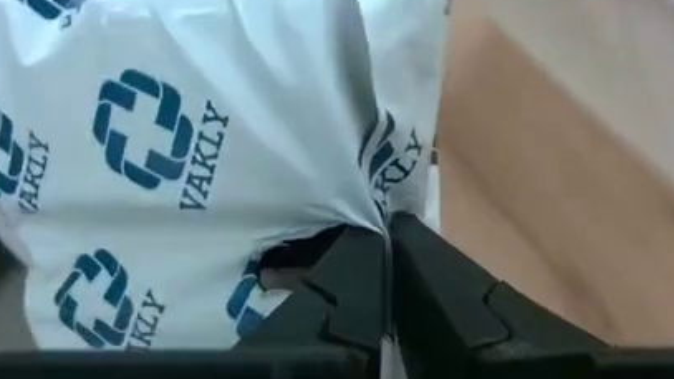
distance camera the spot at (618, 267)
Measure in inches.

12.7 inches.

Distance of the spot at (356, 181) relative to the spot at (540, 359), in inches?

2.6 inches.

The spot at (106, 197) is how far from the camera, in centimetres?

12.1 centimetres.

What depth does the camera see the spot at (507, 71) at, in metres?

0.401 metres.

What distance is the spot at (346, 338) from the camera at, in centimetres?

6.2 centimetres.

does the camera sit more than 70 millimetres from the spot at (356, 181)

Yes.

